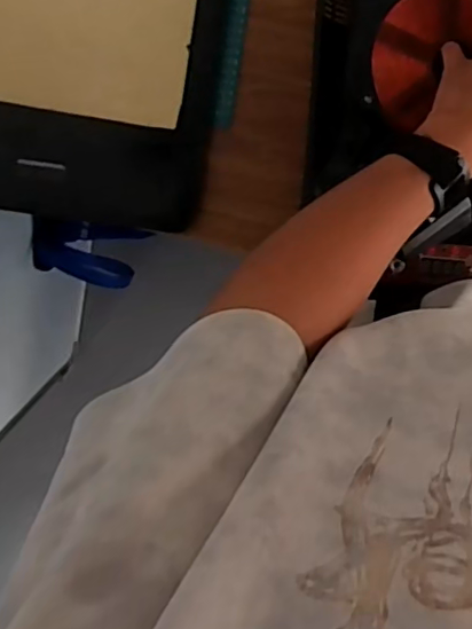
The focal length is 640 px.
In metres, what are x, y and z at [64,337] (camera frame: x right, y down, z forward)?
(-0.350, 0.032, 1.491)

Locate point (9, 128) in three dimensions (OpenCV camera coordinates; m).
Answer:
(-0.223, -0.193, 0.678)

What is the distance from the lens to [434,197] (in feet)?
1.338

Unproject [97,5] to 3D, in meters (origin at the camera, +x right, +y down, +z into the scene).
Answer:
(-0.127, -0.289, 0.590)

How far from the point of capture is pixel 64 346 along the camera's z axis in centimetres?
150.8

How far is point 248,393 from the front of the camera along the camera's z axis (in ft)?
1.031

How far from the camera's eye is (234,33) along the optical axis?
0.601 meters

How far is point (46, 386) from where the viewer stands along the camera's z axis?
145.0 centimetres

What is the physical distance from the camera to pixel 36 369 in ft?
4.435

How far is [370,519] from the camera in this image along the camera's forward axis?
27.2 centimetres

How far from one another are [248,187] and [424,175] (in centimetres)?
26.7

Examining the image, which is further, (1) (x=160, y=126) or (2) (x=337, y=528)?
(1) (x=160, y=126)

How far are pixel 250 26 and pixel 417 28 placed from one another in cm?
16.8

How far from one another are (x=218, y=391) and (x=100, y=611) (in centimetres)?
9.8

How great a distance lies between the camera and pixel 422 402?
0.331 m

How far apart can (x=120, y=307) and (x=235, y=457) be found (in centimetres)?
125.4

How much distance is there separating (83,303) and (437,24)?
116.3 cm

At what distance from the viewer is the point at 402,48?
530mm

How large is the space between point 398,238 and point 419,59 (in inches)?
8.93
